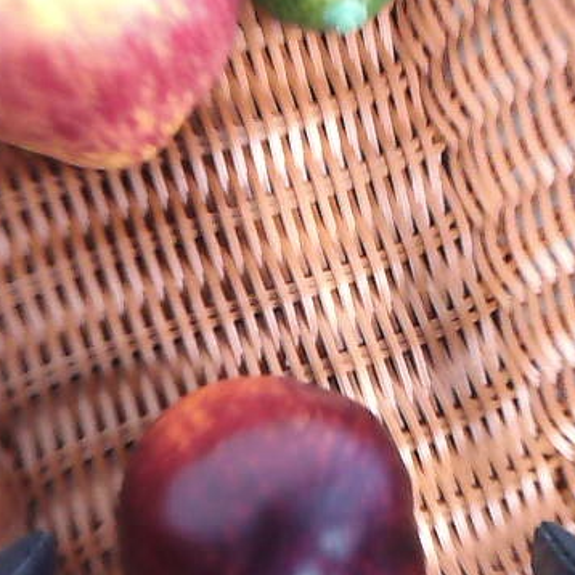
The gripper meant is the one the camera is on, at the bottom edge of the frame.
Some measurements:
The side of the gripper that the red-yellow apple seen at [68, 58] is on is the left.
The range from the camera to the plum seen at [272, 537] is twelve centimetres.
